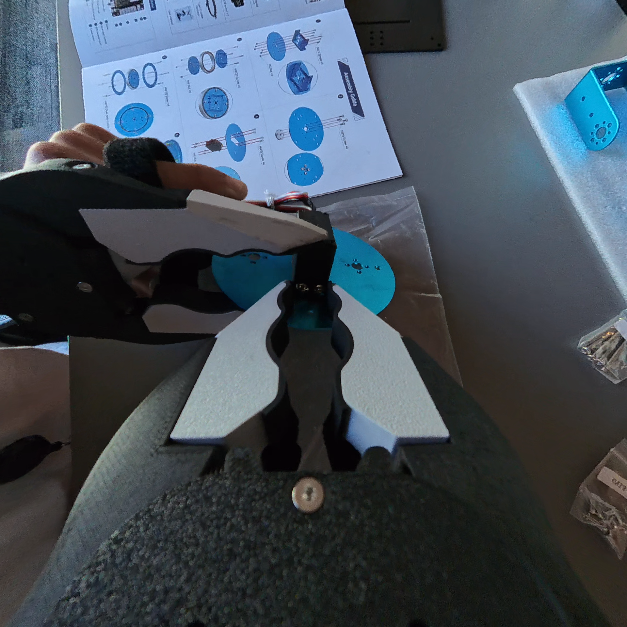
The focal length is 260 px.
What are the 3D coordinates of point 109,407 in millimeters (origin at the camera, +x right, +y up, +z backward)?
(-159, -73, -205)

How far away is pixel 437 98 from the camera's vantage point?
0.831 ft

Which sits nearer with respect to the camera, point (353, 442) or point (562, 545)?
point (353, 442)

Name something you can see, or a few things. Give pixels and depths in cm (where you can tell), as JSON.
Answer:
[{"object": "desk", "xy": [475, 237], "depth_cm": 22.1}, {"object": "clear plastic bag", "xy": [390, 217]}, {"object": "thin blue disc", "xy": [363, 271], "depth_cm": 17.6}, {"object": "foam sheet", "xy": [542, 112], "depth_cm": 24.0}, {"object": "open booklet", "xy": [237, 85], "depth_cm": 26.5}, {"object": "blue bracket", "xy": [593, 112], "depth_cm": 22.0}]

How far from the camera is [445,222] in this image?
0.740ft

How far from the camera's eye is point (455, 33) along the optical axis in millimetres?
269

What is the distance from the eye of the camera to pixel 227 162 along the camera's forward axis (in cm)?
24.8

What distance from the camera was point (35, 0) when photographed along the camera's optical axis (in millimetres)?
1400

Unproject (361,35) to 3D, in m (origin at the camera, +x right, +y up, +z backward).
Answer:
(0.050, 0.288, -0.273)

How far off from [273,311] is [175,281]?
0.272 feet

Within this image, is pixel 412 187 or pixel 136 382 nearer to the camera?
pixel 136 382

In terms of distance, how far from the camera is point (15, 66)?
131.1 centimetres

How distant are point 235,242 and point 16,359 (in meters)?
0.252

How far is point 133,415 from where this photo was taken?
0.069m

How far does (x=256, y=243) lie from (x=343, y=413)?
84 millimetres

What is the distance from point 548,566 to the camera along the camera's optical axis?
0.044m

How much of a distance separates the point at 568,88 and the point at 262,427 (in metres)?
0.387

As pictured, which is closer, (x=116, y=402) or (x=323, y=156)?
(x=116, y=402)
